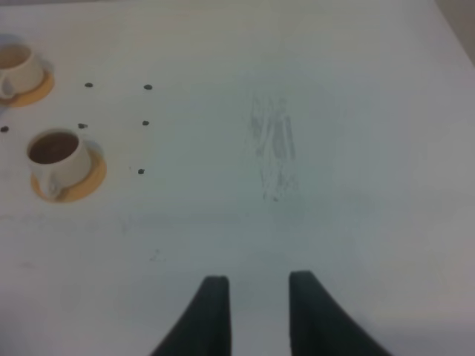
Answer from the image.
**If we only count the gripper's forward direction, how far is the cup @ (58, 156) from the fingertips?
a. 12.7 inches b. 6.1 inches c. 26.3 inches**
a

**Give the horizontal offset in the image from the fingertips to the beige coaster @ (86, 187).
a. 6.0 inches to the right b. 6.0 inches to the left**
b

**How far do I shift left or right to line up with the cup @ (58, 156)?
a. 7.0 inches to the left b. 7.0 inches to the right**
a

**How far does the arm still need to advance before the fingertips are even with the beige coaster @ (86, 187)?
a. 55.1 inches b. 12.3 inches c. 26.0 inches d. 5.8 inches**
b

